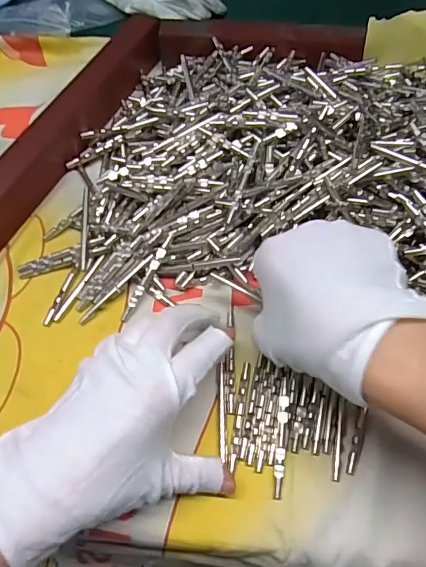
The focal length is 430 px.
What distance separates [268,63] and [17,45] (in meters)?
0.25

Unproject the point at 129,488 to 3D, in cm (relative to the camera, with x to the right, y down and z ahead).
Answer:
(-4.1, 10.0, 21.0)

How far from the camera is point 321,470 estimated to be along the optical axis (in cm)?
25.7

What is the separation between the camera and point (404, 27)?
36.2 cm

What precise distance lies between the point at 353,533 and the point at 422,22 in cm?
38.6

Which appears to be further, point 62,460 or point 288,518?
point 288,518

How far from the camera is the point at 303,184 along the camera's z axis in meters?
0.30

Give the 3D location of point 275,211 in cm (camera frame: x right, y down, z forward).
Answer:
(4.4, -5.0, 30.1)

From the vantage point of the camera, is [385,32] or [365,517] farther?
[385,32]

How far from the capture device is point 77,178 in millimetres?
363

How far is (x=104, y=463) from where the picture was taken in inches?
7.96

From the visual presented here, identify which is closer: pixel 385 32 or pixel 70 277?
pixel 70 277

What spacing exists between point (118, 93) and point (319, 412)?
324 mm

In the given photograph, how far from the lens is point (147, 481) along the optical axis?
0.709 feet

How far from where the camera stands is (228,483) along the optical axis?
0.24 meters

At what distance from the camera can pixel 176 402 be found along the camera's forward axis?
0.722ft

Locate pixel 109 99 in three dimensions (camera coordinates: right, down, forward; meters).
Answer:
(-0.094, -0.167, 0.391)

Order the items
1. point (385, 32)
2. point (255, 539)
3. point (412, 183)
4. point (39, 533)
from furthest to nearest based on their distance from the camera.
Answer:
point (385, 32), point (412, 183), point (255, 539), point (39, 533)

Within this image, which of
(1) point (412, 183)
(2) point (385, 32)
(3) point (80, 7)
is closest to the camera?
(1) point (412, 183)

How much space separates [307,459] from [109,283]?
17.5 cm

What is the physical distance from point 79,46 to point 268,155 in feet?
0.85

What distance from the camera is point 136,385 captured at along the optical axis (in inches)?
8.51

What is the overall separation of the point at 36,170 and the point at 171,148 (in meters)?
0.11
